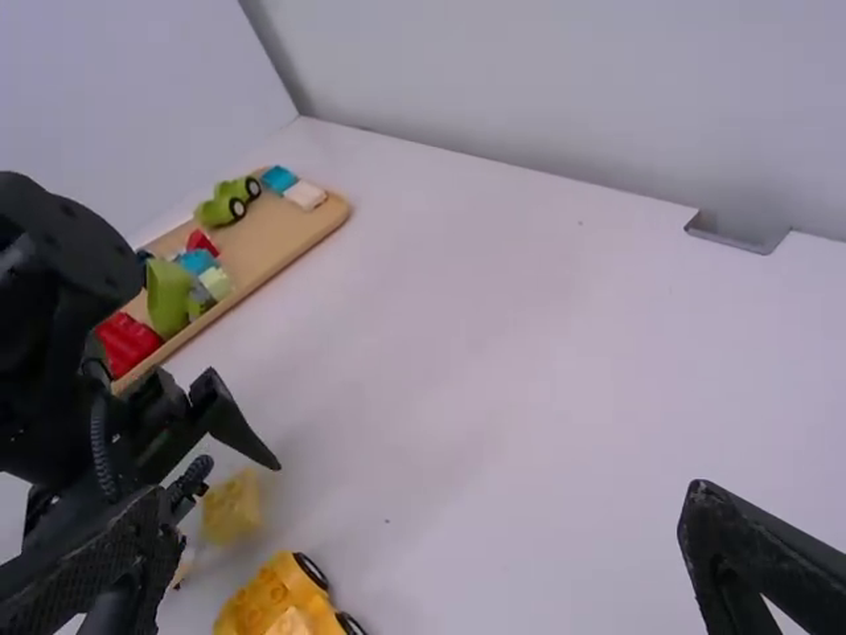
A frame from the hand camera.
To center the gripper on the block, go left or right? Left.
